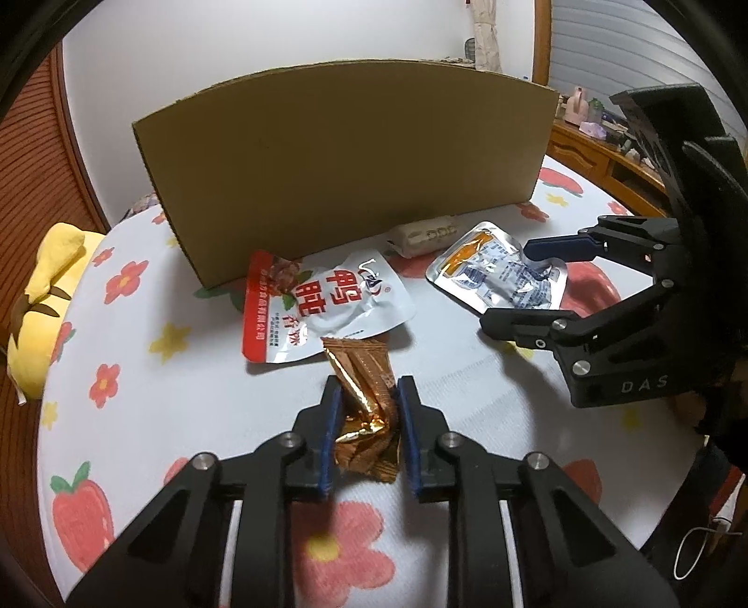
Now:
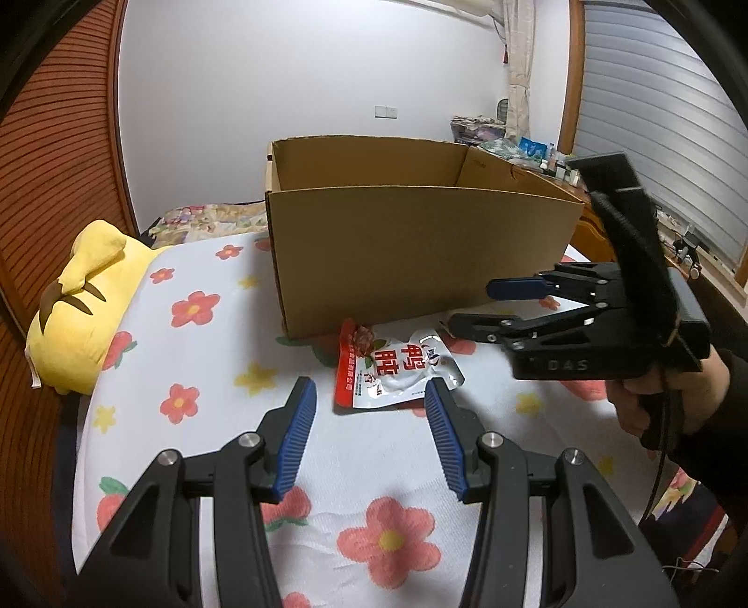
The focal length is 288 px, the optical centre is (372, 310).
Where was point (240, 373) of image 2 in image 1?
[155, 339]
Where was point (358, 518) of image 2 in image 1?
hidden
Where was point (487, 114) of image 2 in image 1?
[454, 55]
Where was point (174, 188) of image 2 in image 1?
[141, 178]
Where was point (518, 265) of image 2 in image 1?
[485, 167]
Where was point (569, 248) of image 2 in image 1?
[552, 164]
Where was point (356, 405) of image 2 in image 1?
[270, 359]
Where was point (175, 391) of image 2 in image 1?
[101, 372]
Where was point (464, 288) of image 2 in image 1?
[416, 198]
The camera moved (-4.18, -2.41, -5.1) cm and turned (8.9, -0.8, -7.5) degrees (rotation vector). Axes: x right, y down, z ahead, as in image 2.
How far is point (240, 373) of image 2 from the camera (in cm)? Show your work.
In image 1: (155, 339)
Lens distortion: too large to triangulate
Depth by eye ~ 19.7 cm
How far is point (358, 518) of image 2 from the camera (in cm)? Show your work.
In image 1: hidden, so can't triangulate
Depth by eye ~ 12.9 cm
